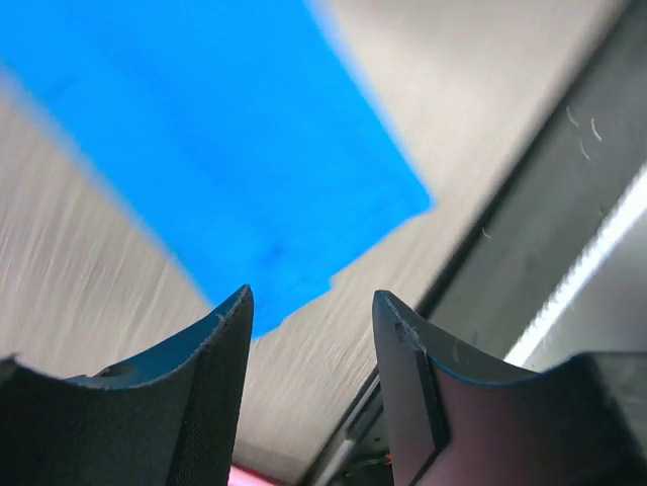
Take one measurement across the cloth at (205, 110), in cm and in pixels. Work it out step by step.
Actual size ≈ 20.1 cm
Edges: (115, 189), (314, 17)
Size in the image = √((314 - 115)² + (189 - 17)²) = 263 px
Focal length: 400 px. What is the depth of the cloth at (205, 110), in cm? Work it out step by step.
Distance from the camera = focal length · actual size / size in the image = 400 · 20.1 / 263 = 30.6 cm
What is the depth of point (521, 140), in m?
0.343
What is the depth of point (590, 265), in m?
0.391
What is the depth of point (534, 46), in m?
0.318
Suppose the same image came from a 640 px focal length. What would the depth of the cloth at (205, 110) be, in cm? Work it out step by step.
Distance from the camera = focal length · actual size / size in the image = 640 · 20.1 / 263 = 48.9 cm
